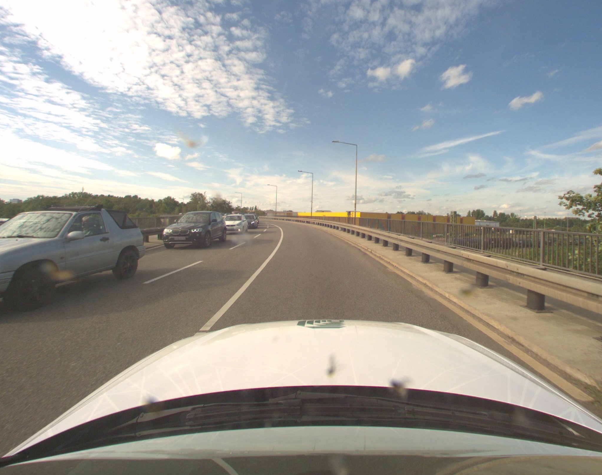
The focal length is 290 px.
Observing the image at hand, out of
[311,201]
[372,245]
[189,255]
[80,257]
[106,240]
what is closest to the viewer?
[80,257]

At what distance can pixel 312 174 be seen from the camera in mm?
49484

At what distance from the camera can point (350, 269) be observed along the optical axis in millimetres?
7666

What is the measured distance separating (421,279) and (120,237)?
6.89m

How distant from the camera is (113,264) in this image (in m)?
6.80

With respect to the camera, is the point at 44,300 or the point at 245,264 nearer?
the point at 44,300

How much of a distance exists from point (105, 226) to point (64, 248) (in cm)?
131

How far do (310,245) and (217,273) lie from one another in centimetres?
626

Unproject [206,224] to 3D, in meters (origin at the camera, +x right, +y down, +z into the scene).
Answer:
(-4.16, -0.62, 13.03)

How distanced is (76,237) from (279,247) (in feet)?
26.0

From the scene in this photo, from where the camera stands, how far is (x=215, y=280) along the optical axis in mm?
6720

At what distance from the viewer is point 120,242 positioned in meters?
6.89

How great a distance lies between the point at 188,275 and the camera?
7410mm

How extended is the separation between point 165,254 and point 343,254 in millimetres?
7043

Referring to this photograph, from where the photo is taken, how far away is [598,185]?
9.75 metres

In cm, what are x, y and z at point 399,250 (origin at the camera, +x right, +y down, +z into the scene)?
(374, 45, 1067)

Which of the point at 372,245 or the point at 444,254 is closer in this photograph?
the point at 444,254

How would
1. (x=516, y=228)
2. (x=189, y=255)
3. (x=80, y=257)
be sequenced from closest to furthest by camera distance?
(x=80, y=257)
(x=516, y=228)
(x=189, y=255)

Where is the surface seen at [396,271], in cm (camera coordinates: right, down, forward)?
(243, 85, 721)

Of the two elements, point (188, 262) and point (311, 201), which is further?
point (311, 201)

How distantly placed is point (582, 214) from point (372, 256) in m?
8.81

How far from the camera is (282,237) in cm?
1838

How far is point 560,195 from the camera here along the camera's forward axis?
1060 centimetres
